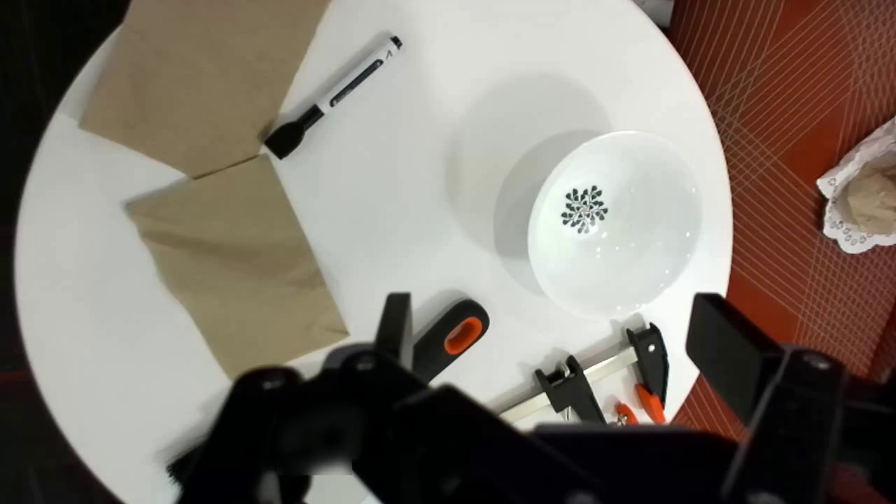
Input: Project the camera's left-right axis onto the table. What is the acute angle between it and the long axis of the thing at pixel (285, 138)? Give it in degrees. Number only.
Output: 41
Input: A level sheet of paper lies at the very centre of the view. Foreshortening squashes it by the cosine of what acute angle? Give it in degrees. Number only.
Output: 23
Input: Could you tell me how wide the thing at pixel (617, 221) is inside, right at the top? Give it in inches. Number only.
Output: 5
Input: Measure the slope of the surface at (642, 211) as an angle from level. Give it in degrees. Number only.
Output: 59
